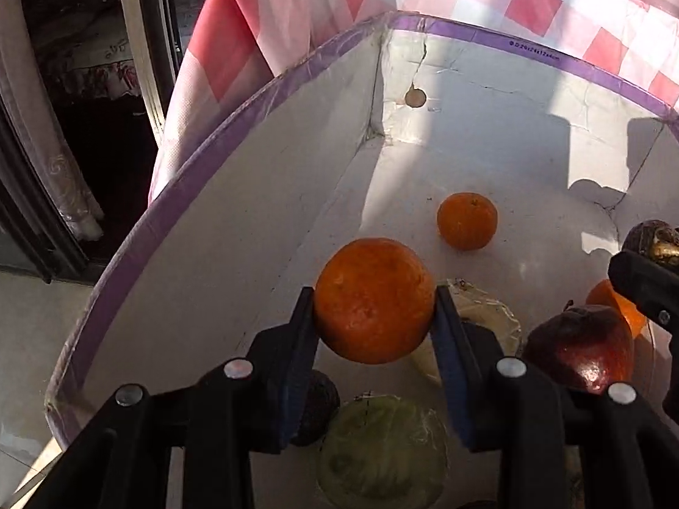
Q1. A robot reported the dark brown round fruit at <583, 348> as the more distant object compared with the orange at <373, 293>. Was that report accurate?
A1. yes

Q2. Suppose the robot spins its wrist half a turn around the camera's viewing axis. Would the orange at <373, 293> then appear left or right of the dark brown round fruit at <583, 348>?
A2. right

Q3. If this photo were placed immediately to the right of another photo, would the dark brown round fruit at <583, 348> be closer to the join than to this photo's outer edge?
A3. no

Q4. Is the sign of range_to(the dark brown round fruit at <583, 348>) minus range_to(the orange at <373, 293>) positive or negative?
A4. positive

